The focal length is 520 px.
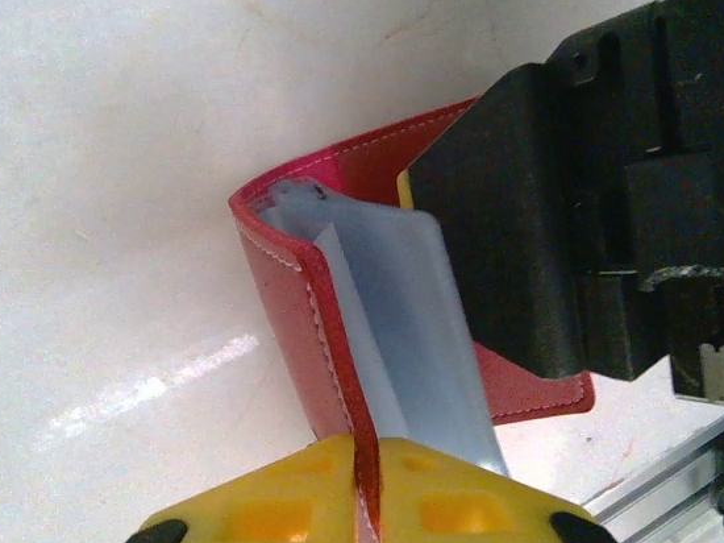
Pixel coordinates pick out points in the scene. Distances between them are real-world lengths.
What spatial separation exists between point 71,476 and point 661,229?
160 mm

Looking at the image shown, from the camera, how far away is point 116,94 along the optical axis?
125 millimetres

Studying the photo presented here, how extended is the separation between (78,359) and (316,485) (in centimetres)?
9.7

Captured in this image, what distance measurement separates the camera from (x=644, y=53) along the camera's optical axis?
0.080 meters

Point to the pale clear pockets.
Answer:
(399,311)

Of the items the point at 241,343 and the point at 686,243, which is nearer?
the point at 686,243

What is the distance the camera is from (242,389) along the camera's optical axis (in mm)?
160

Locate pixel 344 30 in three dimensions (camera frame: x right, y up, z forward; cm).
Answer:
(-0.5, 6.6, 14.1)

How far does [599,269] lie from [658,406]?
187 millimetres

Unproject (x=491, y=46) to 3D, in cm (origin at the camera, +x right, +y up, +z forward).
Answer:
(4.0, 6.9, 15.9)

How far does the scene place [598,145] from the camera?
0.093 m

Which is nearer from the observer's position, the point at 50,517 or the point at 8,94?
the point at 8,94

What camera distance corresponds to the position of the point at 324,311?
80 mm

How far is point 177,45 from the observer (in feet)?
0.417

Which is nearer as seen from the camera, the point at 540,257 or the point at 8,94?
the point at 540,257

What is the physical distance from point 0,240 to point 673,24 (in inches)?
5.65

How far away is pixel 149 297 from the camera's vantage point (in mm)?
142

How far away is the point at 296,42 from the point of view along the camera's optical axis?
0.451 feet
